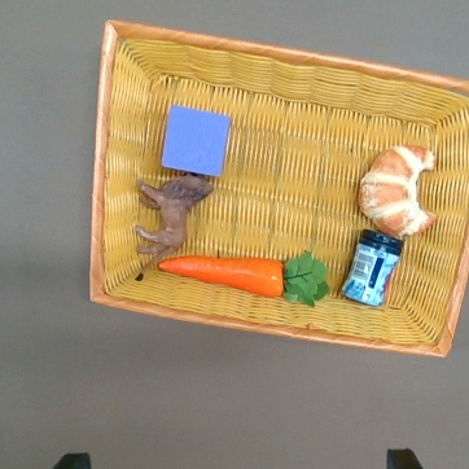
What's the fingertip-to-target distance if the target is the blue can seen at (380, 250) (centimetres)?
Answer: roughly 40.3 centimetres
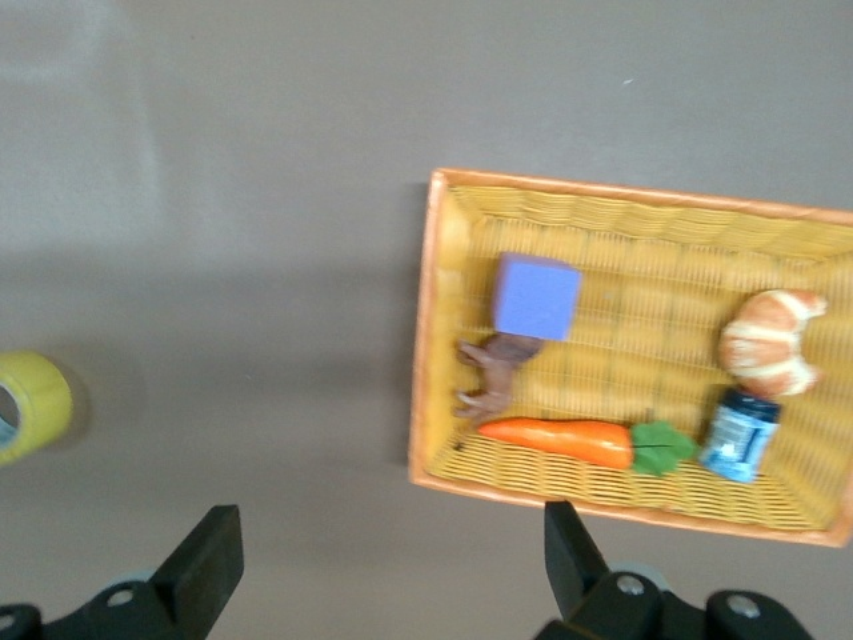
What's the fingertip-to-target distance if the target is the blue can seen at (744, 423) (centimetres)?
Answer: roughly 41.0 centimetres
